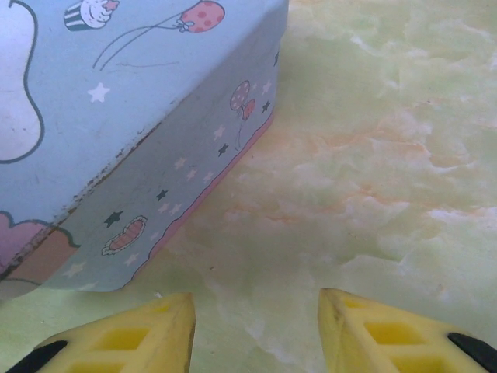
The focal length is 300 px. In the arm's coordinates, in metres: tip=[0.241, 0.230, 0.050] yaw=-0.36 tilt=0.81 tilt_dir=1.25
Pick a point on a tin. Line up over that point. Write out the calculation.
Tin: pixel (102, 124)
Where the gripper would land: (260, 305)
Error right in the picture: about -0.037 m
Error up in the picture: about 0.045 m
Picture right, in the arm's axes = (cos(yaw), sin(yaw)) = (cos(-0.36), sin(-0.36)) = (0.936, -0.352)
Picture up, in the arm's axes = (-sin(yaw), cos(yaw)) = (0.352, 0.936)
Move = error right * picture right + error up * picture up = -0.037 * (0.936, -0.352) + 0.045 * (0.352, 0.936) = (-0.019, 0.055) m
Target = tip + move = (0.241, 0.230) + (-0.019, 0.055) = (0.222, 0.285) m
Length of the move = sqrt((-0.019)^2 + 0.055^2) = 0.058 m
Lined up before moving (within 0.02 m)? 0.058 >= 0.02, so no
